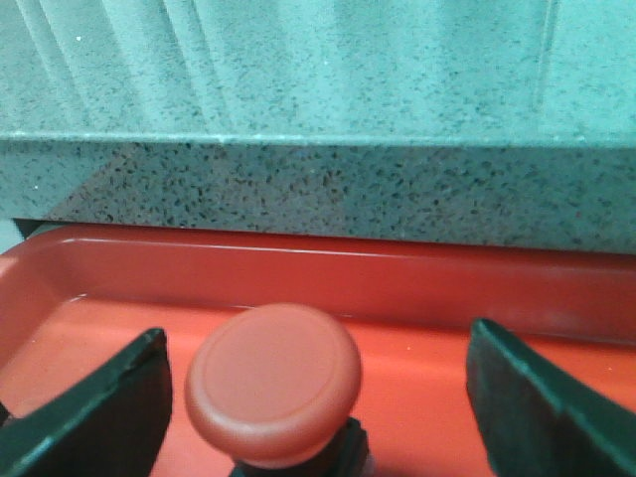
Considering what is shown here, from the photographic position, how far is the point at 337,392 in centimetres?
10.2

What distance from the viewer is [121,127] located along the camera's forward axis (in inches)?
6.94

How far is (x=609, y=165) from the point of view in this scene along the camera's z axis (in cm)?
13.9

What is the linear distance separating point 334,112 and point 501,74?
0.220ft

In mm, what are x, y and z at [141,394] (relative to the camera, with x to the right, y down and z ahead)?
(-34, 33, 97)

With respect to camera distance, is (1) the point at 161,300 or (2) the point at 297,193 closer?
(2) the point at 297,193

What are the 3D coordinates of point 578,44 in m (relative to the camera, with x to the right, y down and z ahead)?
(0.109, -0.076, 0.204)

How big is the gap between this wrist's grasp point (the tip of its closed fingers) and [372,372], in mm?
84

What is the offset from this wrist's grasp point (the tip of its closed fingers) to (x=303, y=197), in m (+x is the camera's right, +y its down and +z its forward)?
(-0.007, -0.042, 0.053)

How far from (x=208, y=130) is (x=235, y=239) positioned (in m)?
0.05

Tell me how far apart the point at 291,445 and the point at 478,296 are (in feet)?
0.39

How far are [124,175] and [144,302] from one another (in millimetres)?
79

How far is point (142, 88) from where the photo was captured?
208 mm

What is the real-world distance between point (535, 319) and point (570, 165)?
7.3cm

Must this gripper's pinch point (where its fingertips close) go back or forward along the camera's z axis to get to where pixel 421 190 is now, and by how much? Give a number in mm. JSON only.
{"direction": "forward", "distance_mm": 41}

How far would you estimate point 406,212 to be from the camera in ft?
0.54

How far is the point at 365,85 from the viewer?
0.19 meters

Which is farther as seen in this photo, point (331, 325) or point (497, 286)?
point (497, 286)

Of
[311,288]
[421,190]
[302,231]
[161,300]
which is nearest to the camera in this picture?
[421,190]

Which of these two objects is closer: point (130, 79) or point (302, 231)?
point (302, 231)

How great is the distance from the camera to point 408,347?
20.2 centimetres

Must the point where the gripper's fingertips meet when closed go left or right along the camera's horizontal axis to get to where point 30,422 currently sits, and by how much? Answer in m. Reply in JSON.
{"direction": "left", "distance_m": 0.047}

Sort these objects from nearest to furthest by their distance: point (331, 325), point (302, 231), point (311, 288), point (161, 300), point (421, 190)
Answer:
point (331, 325)
point (421, 190)
point (302, 231)
point (311, 288)
point (161, 300)

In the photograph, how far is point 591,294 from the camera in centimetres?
17.8

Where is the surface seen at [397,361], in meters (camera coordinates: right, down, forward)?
(0.033, 0.054, 0.197)

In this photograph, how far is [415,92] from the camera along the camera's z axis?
0.586ft

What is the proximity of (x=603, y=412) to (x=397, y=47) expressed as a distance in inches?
7.27
